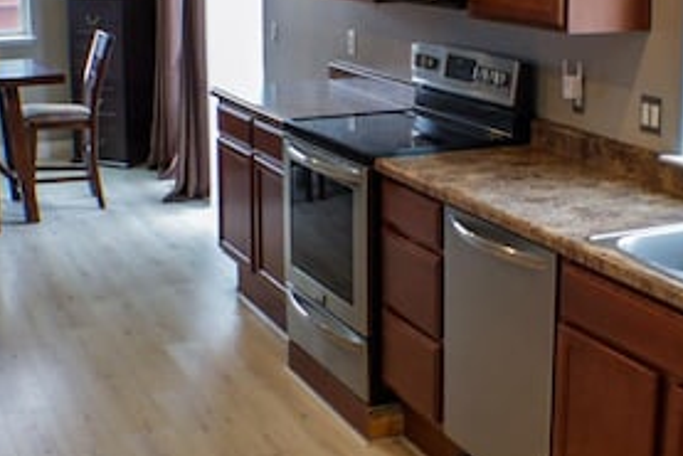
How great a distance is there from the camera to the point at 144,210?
7084 mm

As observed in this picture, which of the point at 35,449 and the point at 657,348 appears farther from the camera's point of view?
the point at 35,449

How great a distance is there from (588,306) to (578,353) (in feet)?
0.43

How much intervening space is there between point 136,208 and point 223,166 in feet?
6.32

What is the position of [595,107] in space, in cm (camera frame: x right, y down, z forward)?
(78, -37, 370)

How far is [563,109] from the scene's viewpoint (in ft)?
12.6

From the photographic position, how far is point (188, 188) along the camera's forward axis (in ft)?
23.9

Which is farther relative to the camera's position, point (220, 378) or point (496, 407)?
point (220, 378)

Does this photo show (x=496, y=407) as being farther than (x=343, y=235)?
No

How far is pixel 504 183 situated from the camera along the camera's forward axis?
3.47m

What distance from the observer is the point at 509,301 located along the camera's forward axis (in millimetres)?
3188

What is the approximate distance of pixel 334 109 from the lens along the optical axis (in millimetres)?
4685

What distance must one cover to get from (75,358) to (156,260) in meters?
1.36

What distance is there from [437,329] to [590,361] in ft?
2.48

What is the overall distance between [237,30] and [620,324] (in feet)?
16.0

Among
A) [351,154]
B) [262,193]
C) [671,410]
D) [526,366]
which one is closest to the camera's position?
[671,410]

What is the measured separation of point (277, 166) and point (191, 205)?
2.58 meters

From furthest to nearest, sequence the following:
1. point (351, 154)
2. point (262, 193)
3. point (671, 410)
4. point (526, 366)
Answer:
point (262, 193) → point (351, 154) → point (526, 366) → point (671, 410)

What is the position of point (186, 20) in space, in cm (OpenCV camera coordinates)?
(-94, -125, 725)

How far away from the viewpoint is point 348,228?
400 cm

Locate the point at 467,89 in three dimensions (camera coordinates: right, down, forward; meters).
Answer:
(0.44, -0.48, 4.20)

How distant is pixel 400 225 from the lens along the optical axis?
148 inches

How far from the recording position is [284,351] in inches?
189
